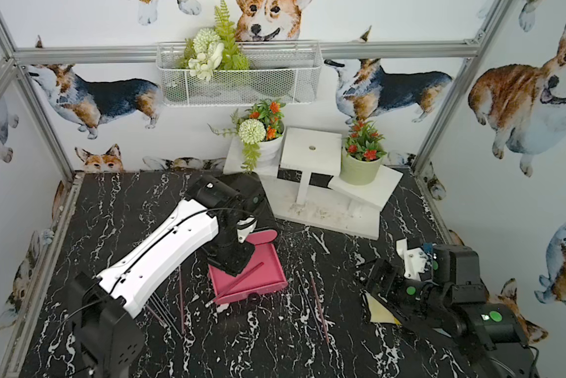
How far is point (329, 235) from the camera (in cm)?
108.1
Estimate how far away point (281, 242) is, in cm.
105.9
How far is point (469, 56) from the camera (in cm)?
96.4
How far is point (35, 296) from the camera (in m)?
0.99
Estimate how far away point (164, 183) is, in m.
1.21
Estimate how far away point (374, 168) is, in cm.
93.8
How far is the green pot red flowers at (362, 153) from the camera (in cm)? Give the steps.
Real size ≈ 9.6 cm
Edges: (342, 147), (381, 159)
Size in the image = √((381 - 342)² + (159 - 147)²) = 41 px
Focal length ≈ 370 px
Depth = focal length × real size / size in the image = 370 × 9.6 / 41 = 86.6 cm
